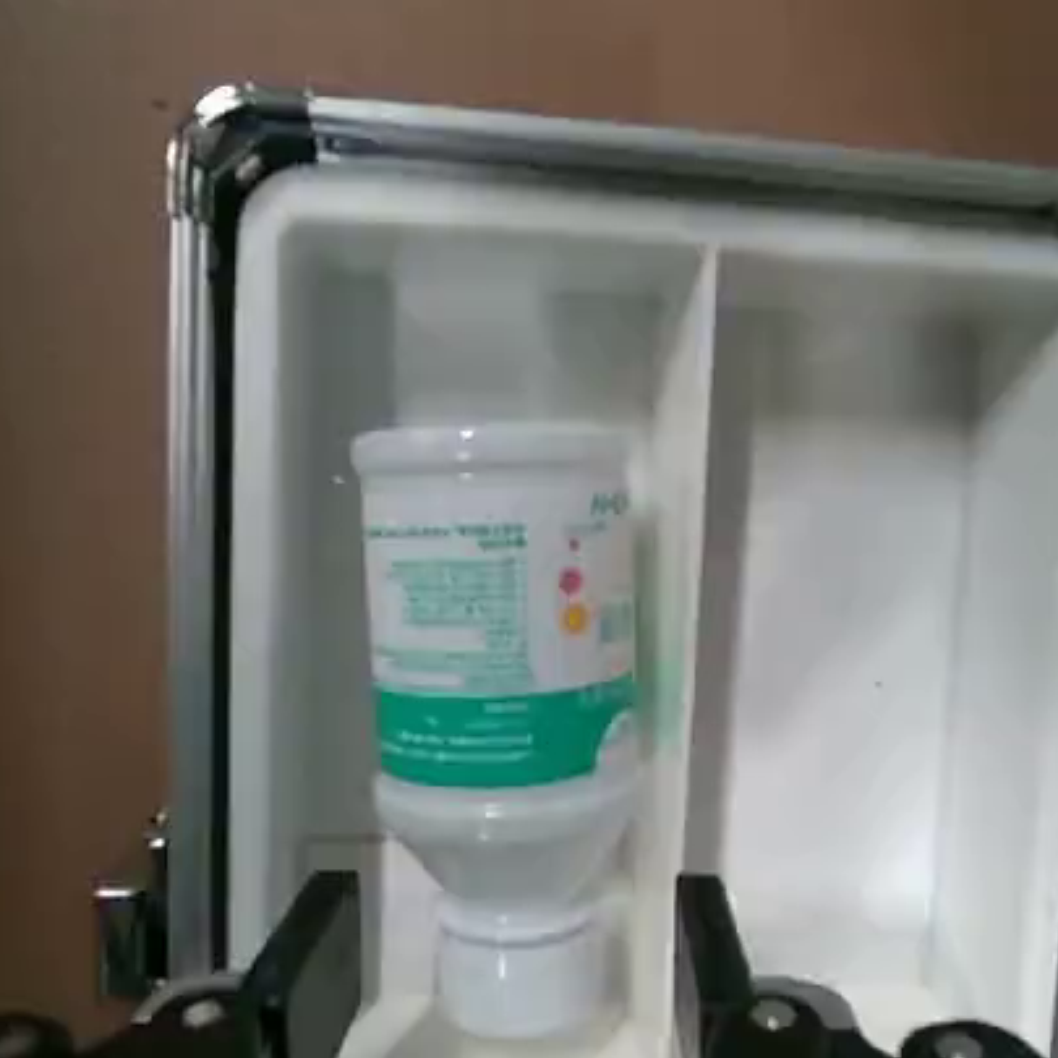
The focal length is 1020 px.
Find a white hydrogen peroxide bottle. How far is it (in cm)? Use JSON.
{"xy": [497, 523], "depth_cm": 14.9}
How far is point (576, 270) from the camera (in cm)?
16.6
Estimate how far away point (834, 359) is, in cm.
19.2
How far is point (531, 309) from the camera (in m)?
0.179
